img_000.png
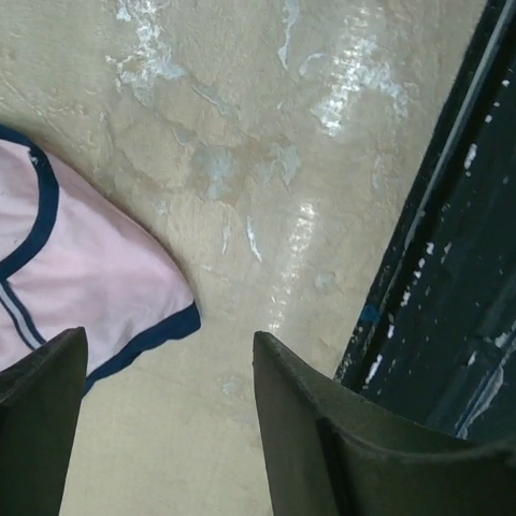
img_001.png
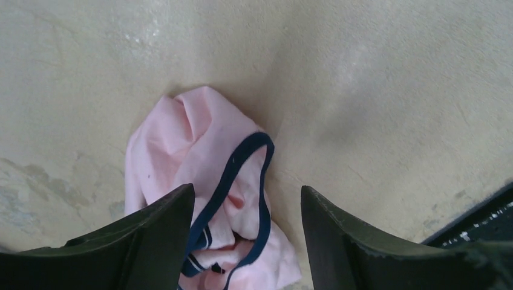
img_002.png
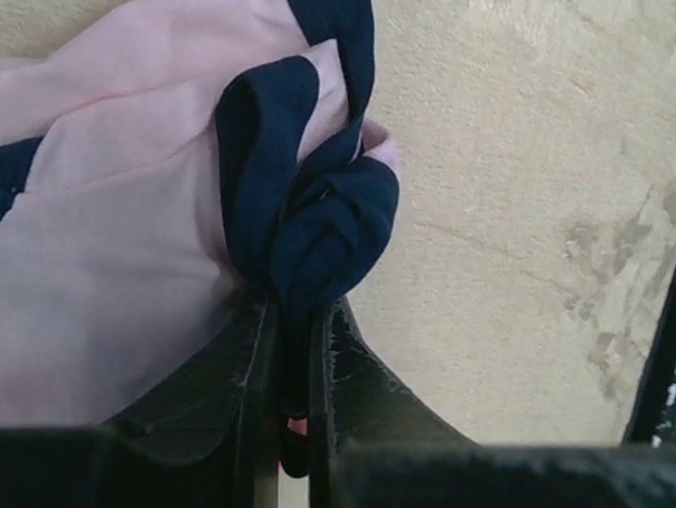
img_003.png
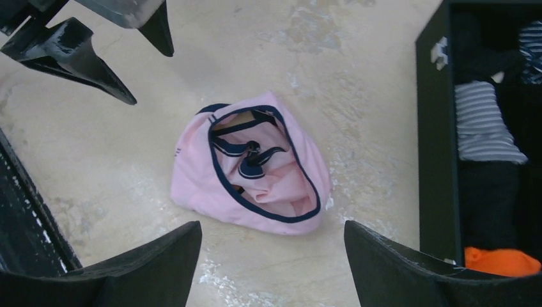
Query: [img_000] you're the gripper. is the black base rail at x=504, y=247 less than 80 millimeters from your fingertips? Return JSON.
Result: {"value": false}
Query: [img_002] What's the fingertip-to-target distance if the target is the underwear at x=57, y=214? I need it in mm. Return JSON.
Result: {"value_mm": 54}
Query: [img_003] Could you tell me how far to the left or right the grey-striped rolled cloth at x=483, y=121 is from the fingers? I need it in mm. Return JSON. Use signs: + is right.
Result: {"right_mm": 223}
